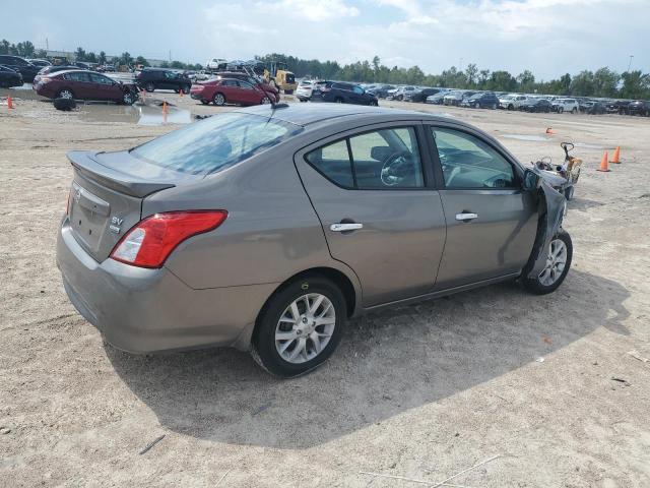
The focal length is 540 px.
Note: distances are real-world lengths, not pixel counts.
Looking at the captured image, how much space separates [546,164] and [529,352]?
596cm

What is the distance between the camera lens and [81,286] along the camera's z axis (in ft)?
10.6

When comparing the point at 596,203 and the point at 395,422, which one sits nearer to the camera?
the point at 395,422

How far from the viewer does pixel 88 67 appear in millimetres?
57781

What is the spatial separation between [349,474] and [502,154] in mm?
3024

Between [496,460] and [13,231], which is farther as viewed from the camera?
[13,231]

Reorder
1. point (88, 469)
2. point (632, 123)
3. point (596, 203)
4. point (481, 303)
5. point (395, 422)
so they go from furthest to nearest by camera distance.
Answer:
point (632, 123) > point (596, 203) > point (481, 303) > point (395, 422) > point (88, 469)

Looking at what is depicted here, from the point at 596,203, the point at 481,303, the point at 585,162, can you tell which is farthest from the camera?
the point at 585,162

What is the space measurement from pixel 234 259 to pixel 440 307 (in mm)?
2459

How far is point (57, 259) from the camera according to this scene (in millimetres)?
3732

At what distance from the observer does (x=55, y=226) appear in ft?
20.1

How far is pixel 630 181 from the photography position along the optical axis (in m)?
12.7

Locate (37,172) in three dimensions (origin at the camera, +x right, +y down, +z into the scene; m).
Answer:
(-4.80, -1.19, 9.01)

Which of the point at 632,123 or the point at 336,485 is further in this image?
the point at 632,123

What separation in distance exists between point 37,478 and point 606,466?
9.76ft

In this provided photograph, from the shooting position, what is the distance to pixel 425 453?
9.75 ft

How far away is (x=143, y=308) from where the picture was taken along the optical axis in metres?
2.89

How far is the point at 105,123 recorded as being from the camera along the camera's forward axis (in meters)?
18.4

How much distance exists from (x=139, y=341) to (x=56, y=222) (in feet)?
13.1

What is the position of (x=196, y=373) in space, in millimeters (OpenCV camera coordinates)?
(-851, 858, 3578)

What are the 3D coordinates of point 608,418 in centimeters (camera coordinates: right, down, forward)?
(180, 111, 343)

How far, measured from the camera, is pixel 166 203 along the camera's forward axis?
9.61 feet

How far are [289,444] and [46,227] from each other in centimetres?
447
